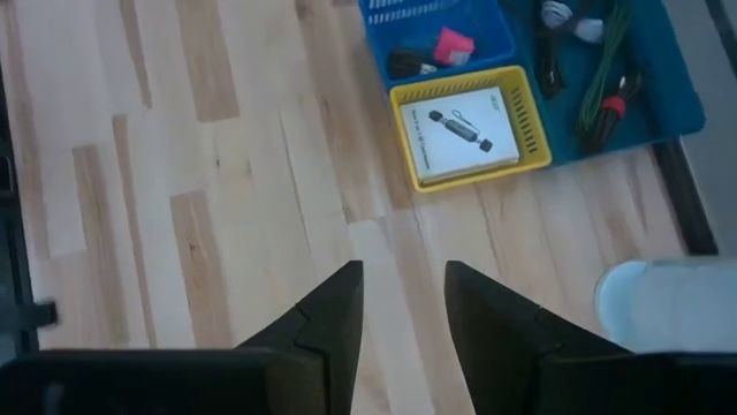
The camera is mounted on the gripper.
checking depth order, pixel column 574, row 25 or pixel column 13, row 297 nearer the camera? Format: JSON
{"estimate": "pixel column 13, row 297"}
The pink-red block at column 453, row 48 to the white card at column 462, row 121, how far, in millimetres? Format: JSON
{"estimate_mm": 92}
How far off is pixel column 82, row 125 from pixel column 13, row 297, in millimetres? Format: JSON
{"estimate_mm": 186}
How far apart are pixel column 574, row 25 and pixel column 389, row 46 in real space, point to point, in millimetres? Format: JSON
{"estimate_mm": 232}
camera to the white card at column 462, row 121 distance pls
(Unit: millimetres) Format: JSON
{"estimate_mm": 408}
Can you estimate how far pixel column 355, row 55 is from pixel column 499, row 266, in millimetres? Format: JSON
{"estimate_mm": 300}
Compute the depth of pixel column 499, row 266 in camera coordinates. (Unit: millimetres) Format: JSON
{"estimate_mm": 426}
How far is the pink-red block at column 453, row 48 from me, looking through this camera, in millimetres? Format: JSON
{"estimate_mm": 429}
